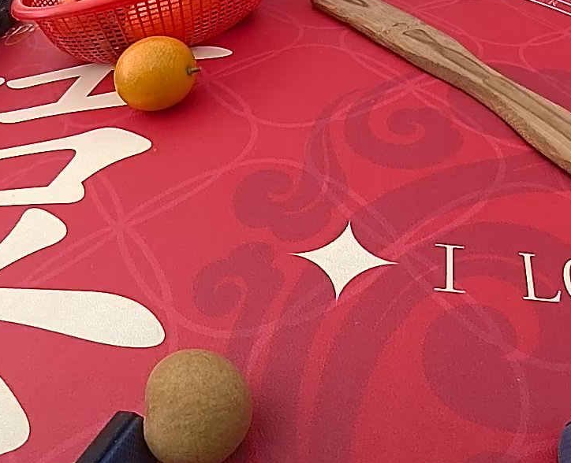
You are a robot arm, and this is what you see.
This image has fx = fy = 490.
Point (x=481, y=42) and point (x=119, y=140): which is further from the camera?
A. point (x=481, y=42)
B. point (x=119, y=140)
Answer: A
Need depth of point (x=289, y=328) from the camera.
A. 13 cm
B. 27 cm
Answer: A
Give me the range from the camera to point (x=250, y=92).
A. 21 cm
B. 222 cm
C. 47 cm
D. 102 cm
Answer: A
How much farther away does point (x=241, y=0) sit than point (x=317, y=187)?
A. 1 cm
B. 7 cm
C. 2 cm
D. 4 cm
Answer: B
